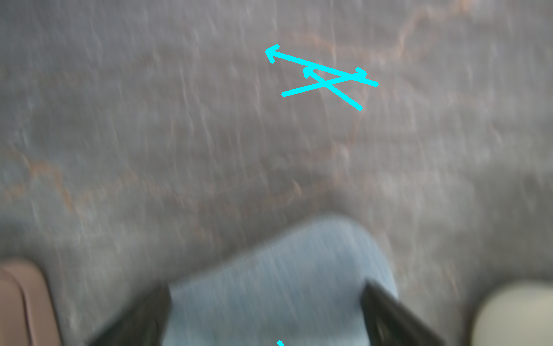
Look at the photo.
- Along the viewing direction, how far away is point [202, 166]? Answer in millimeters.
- Estimated at 128 mm.
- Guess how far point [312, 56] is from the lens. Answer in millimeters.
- Estimated at 141 mm.
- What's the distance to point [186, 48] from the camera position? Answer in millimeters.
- 127 mm from the camera.
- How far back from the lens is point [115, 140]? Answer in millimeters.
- About 119 mm from the camera.
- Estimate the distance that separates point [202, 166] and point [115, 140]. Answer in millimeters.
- Somewhere around 53 mm.
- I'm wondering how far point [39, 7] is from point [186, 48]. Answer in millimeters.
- About 84 mm.
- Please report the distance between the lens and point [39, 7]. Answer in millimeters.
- 113 mm, roughly.
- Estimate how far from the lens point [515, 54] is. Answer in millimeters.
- Looks like 169 mm.
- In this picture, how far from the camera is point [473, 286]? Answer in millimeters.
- 160 mm.
